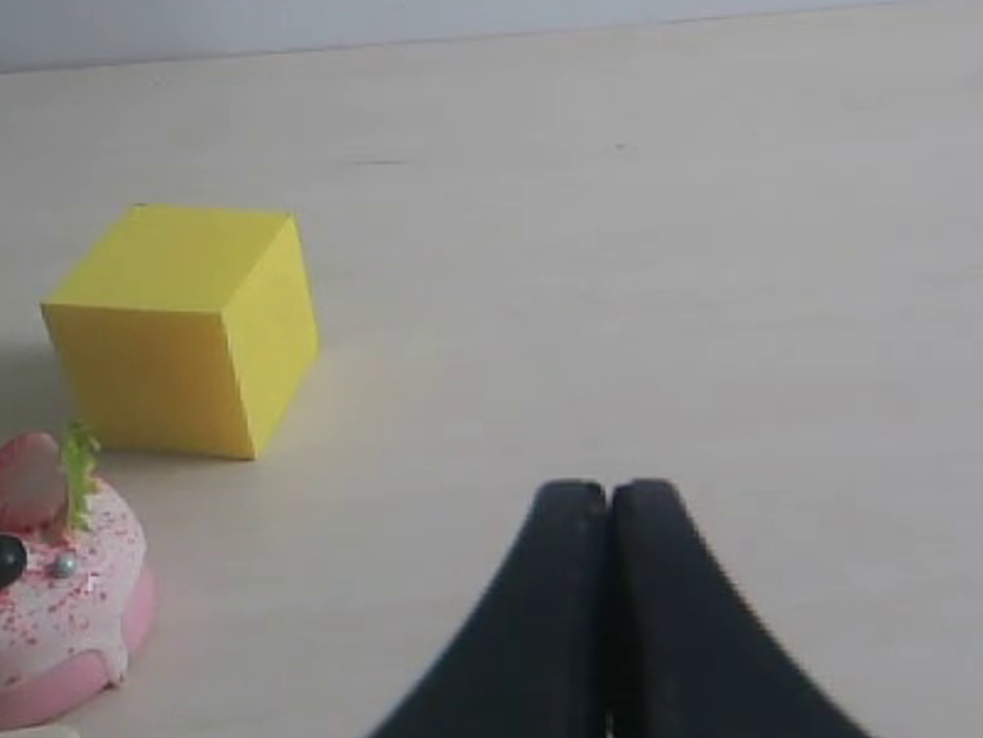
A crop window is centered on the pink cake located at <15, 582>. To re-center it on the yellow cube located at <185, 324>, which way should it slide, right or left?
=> right
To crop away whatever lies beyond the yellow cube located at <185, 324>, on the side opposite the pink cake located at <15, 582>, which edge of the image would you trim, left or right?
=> right
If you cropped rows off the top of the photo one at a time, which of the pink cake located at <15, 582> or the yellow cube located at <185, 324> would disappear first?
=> the yellow cube
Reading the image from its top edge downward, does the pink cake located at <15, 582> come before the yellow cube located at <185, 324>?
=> no
